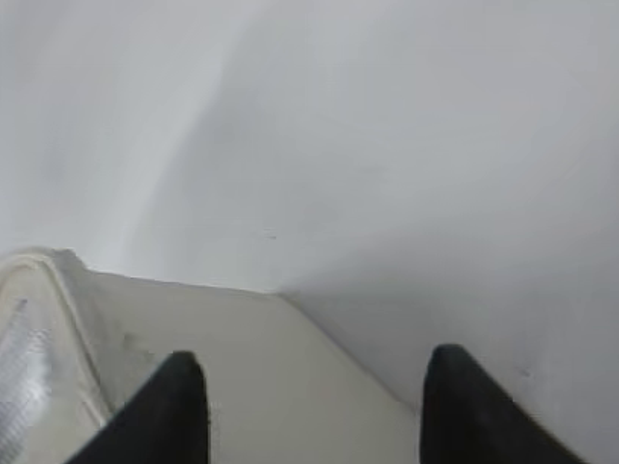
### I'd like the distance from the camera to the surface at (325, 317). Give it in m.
approx. 0.306 metres

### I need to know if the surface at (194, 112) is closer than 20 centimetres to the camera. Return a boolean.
false

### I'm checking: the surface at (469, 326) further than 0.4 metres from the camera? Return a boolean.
false

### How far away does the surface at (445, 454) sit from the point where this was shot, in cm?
approx. 10.2 centimetres

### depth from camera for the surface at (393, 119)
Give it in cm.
approx. 30.0 centimetres

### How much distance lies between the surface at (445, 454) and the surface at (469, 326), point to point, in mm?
approx. 169 millimetres

